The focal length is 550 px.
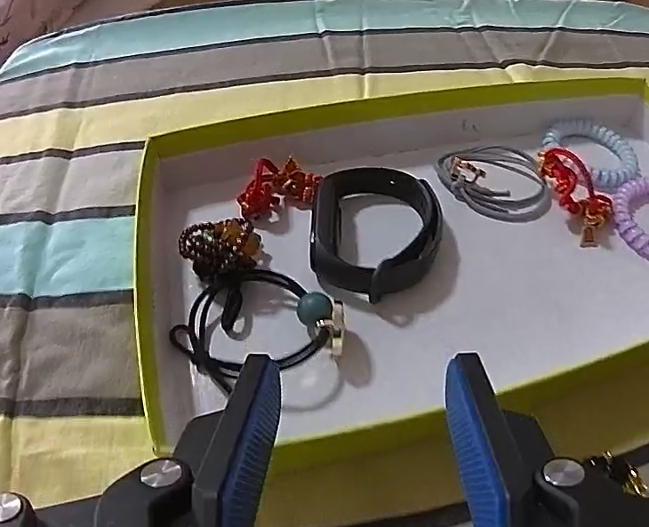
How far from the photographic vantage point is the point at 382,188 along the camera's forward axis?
246 millimetres

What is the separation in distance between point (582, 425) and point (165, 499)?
6.20 inches

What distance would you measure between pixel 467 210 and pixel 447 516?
0.137m

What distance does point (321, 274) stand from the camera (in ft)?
0.695

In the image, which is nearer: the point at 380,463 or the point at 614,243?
the point at 380,463

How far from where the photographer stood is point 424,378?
191 mm

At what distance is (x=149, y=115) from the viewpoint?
0.300m

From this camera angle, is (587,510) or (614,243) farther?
(614,243)

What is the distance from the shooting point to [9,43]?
1.761 ft

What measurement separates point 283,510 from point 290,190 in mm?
140

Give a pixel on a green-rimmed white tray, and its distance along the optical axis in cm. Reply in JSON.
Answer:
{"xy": [148, 282], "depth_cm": 19.2}

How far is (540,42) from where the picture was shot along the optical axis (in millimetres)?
352

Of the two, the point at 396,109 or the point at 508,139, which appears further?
the point at 508,139

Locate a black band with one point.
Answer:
[374,242]

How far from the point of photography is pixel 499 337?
0.201 metres

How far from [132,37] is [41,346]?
0.257 metres

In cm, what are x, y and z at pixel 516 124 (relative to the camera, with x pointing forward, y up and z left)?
(27.3, 7.4, -10.2)

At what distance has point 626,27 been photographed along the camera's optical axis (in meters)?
0.380

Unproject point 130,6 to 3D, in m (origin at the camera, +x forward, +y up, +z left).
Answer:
(0.706, 0.371, 0.294)
